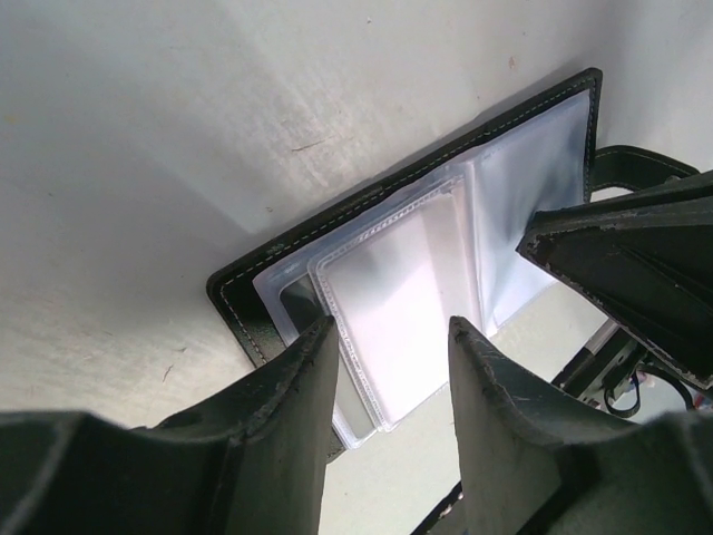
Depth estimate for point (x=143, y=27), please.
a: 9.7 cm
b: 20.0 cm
a
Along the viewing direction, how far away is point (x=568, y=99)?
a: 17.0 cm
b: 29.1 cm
a
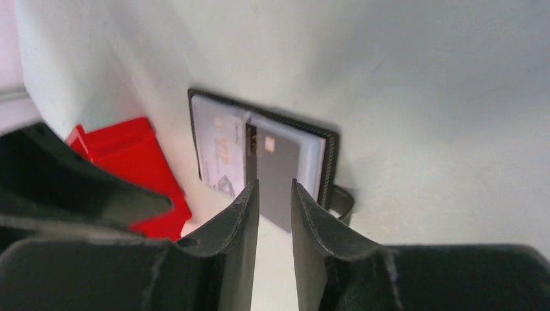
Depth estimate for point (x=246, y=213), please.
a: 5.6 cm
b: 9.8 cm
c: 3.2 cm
b
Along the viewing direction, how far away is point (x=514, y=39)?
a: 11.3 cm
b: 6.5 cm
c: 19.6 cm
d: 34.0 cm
a
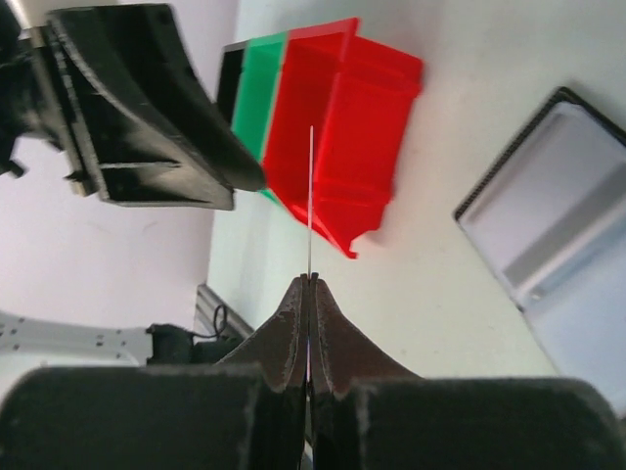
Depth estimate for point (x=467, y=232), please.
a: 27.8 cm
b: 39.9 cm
a
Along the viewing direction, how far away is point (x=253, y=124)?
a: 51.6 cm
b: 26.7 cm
a
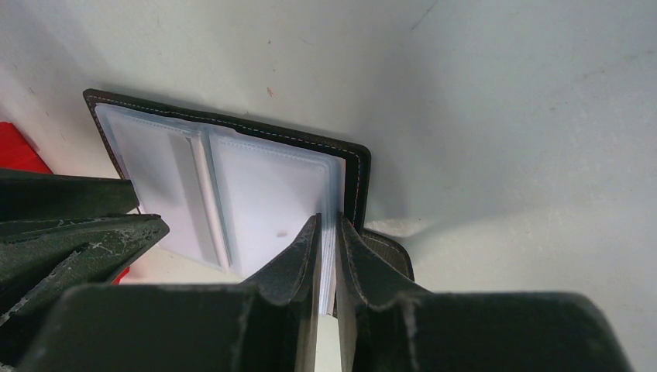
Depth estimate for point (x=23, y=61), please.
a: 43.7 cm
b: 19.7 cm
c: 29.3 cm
b
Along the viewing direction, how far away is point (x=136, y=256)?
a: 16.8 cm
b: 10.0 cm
a
